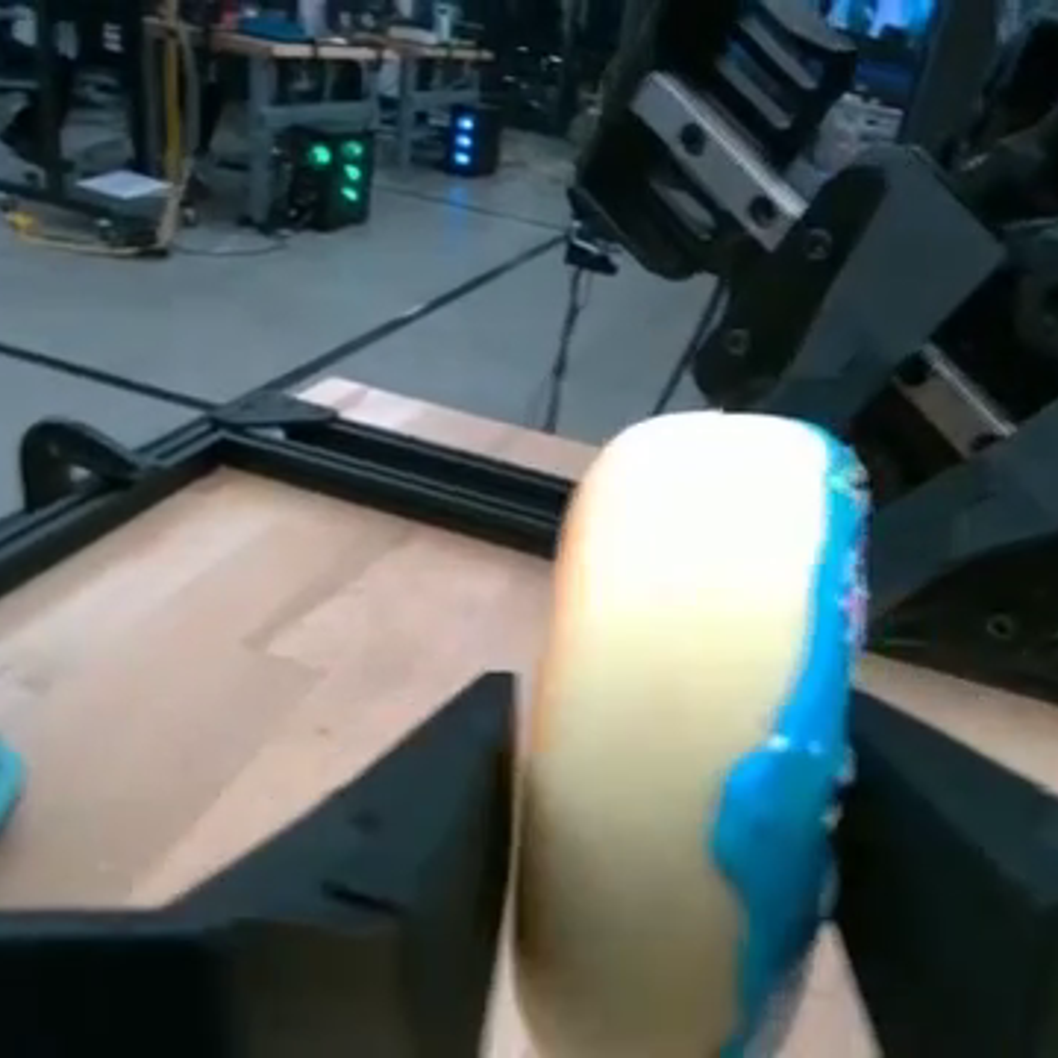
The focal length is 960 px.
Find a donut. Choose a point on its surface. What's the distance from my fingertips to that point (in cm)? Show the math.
Where the fingertips would meet: at (651, 705), depth: about 11.0 cm
Donut: at (689, 706), depth: about 8.0 cm
Ahead = object depth - fingertip depth = 8.0 - 11.0 = -3.0 cm
Right of the fingertips: about 0.0 cm
Down from the fingertips: about -0.5 cm
Total distance = sqrt(ahead^2 + right^2 + down^2) = sqrt((-3.0)^2 + 0.0^2 + (-0.5)^2) = 3.0 cm
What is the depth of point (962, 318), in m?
0.16
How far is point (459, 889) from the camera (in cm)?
7.4
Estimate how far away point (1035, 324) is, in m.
0.15
